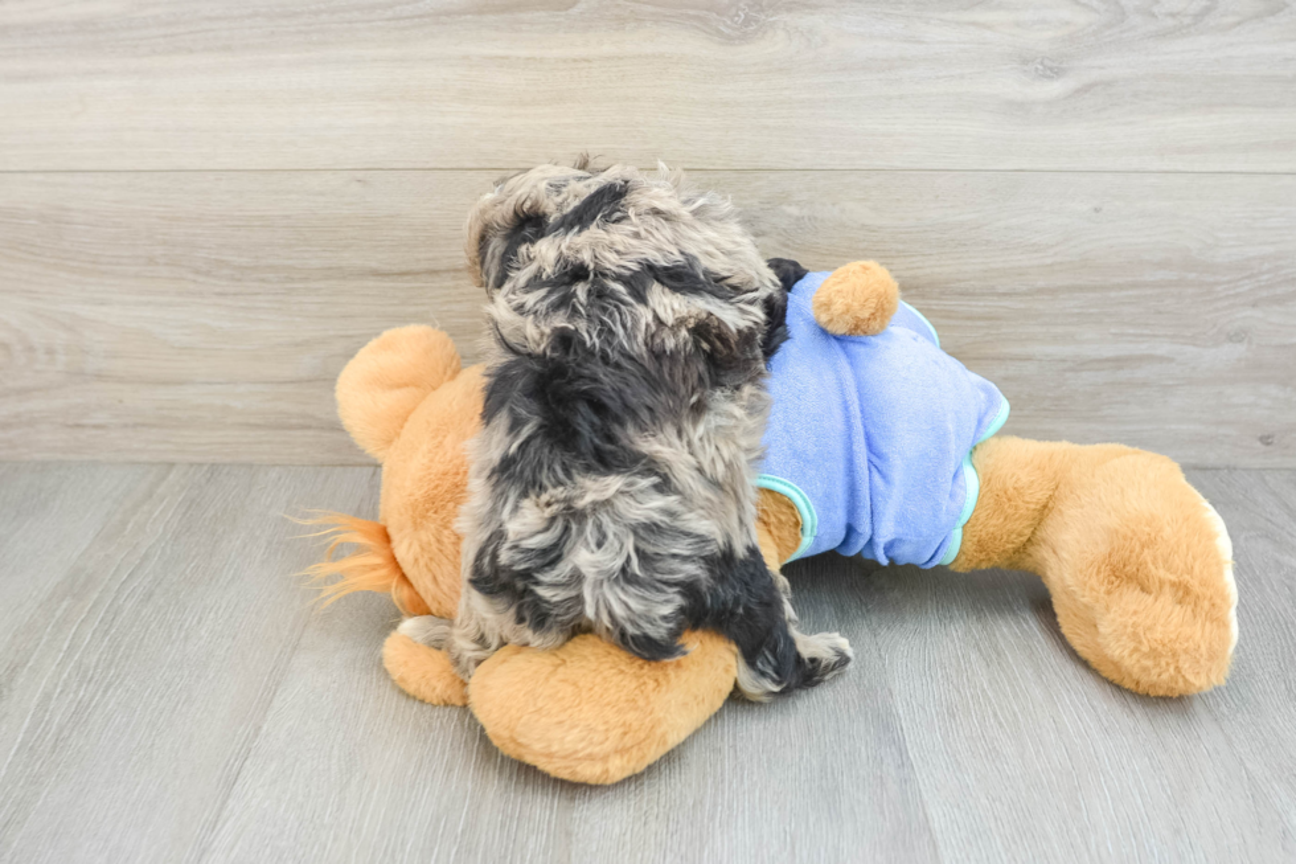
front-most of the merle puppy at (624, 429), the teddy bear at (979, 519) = the merle puppy
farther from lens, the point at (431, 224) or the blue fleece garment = the point at (431, 224)
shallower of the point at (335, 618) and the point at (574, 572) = the point at (574, 572)
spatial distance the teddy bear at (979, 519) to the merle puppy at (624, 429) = 231 mm
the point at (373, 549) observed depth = 622 mm
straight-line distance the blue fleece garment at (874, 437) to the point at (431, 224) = 319 mm
